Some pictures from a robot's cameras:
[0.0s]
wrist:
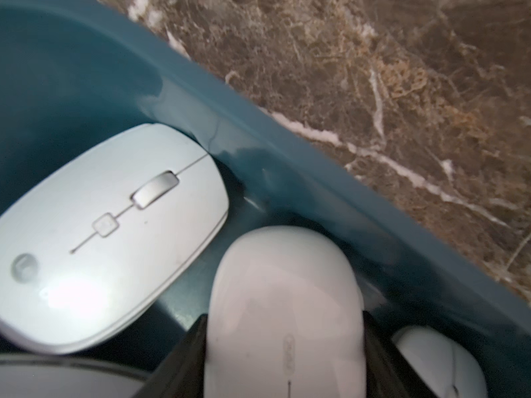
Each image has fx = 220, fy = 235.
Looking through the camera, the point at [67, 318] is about 80 millimetres away.
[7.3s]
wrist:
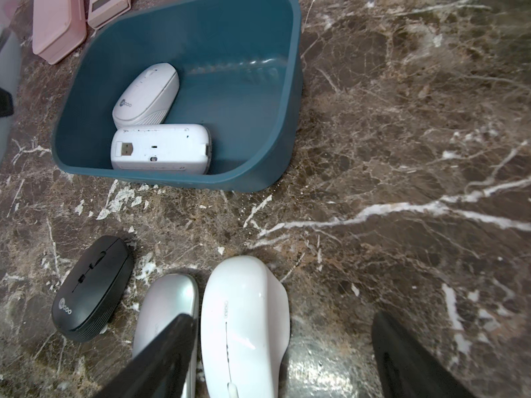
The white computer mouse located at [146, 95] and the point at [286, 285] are 241 millimetres apart.
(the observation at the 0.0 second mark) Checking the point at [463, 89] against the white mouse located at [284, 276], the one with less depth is the white mouse located at [284, 276].
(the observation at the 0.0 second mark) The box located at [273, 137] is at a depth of 50 millimetres.
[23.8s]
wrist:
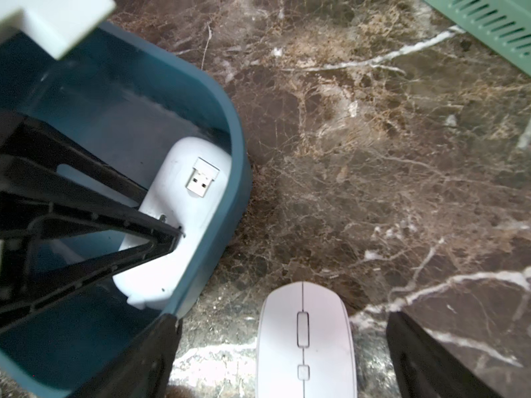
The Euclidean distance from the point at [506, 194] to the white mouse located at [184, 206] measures 213 millimetres.
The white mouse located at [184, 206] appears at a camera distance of 151 millimetres.
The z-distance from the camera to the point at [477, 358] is 129 millimetres.
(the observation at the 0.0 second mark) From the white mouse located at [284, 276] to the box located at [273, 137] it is 46 millimetres.
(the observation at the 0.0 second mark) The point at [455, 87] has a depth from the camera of 119 millimetres.
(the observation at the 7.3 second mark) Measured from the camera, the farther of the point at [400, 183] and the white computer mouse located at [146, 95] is the white computer mouse located at [146, 95].
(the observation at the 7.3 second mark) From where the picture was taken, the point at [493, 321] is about 132 millimetres away.
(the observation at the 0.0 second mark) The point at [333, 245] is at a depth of 84 millimetres.
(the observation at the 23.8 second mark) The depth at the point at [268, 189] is 169 millimetres.
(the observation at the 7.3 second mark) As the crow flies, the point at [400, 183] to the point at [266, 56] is 182 millimetres.
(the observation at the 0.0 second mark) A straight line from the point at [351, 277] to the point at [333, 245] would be 12 millimetres long.
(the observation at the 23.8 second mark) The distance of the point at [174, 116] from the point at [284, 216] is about 120 millimetres.
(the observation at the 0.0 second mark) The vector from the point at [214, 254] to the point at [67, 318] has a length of 54 millimetres.
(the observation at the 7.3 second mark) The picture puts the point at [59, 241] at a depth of 299 millimetres.
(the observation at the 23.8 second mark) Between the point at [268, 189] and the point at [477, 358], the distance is 167 millimetres.
